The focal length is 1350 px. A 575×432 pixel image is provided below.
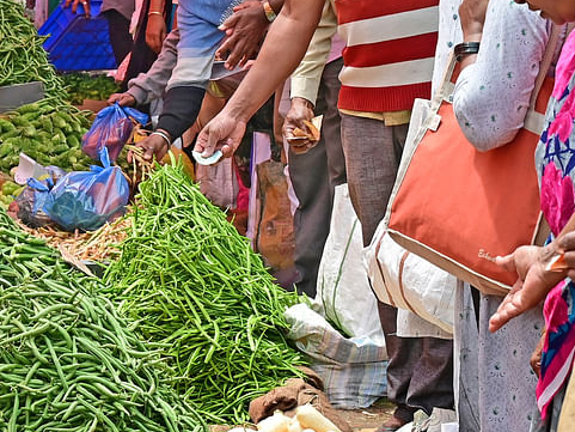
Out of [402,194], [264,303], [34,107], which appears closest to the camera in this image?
[402,194]

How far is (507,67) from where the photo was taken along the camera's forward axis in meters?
3.10

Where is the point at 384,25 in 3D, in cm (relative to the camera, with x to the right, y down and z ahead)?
(32, -64, 461)

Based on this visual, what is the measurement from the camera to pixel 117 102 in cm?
781

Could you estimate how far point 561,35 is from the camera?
3.11 meters

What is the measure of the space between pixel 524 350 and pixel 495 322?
48 cm

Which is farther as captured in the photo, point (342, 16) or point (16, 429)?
point (342, 16)

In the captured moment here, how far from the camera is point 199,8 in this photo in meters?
7.03

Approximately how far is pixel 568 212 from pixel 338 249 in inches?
107

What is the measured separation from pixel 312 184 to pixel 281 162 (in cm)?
62

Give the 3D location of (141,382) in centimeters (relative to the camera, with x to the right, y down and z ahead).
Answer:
(-43, 49, 401)

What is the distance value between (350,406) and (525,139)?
8.27 feet

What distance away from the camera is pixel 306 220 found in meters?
6.06

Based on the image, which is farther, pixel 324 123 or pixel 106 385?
pixel 324 123

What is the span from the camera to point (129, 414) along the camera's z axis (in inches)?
150

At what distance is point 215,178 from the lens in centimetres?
710

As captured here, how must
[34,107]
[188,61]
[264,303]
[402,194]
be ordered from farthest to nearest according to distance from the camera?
[34,107] > [188,61] > [264,303] > [402,194]

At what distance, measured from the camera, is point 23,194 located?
740 cm

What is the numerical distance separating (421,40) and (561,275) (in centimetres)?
212

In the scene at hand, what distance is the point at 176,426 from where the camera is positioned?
12.7ft

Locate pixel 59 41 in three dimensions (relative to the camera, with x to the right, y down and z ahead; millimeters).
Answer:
(-1737, -1333, 10196)

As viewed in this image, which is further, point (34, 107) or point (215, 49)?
point (34, 107)

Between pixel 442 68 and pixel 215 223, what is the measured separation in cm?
238
